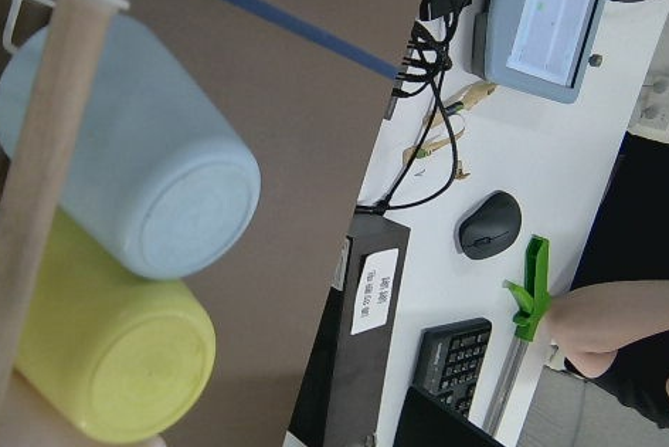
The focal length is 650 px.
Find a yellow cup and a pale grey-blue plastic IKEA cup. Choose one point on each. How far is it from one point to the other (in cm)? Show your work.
Yellow cup: pixel (118, 345), depth ≈ 21.6 cm
Pale grey-blue plastic IKEA cup: pixel (165, 179), depth ≈ 20.6 cm
Difference across the image ≈ 5.7 cm
Depth difference = 21.6 − 20.6 = 1.0 cm
Straight-line distance = √(difference across the image² + depth difference²) = √(5.7² + 1.0²) = 5.8 cm
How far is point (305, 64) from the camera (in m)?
0.443
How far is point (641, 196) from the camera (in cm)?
108.6
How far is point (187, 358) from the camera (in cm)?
23.6
